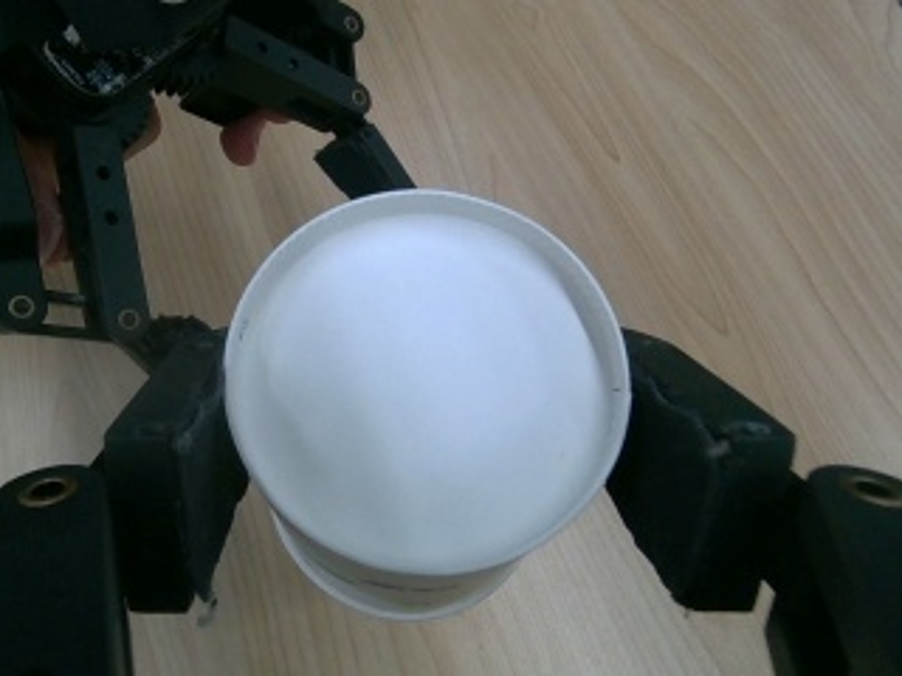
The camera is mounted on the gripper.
### Looking at the cup @ column 429, row 381, how wide is it?
5.3 centimeters

### So how far away from us is the cup @ column 429, row 381 in this picture?
8.1 centimeters

